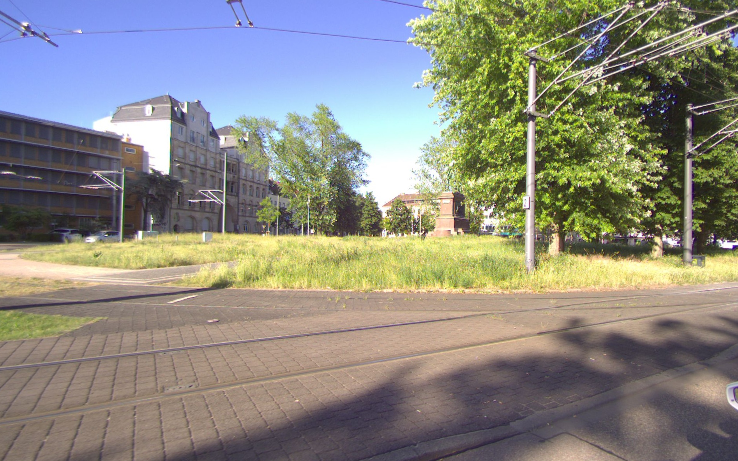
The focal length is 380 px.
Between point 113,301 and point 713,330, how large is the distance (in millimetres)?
10330

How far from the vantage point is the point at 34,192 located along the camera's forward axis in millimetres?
54949

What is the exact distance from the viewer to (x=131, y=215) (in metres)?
65.8

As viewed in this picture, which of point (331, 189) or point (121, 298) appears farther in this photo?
point (331, 189)

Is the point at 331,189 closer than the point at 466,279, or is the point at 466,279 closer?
the point at 466,279

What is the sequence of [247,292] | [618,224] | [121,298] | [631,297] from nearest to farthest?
[121,298]
[247,292]
[631,297]
[618,224]

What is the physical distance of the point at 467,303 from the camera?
8.02 metres

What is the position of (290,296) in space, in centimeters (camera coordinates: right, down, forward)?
(-166, 136, 815)

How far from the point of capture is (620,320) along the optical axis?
667cm

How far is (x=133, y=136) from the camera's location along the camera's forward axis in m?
67.5

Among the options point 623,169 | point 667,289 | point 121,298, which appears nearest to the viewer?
point 121,298

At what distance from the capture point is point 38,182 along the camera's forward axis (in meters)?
55.3

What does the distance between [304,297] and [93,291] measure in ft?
15.2

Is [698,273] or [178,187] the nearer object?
[698,273]

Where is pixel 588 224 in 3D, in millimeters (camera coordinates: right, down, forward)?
(9066, -216, 15722)

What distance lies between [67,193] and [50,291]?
63079 millimetres

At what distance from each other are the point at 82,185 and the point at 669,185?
71930 mm

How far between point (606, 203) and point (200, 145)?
7397 cm

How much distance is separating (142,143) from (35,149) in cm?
1487

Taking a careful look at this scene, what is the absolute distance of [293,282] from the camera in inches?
391

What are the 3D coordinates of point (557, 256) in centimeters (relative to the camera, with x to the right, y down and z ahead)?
(655, 85, 1328)

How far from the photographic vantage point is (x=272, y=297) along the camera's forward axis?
823 centimetres

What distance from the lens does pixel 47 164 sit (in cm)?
5500
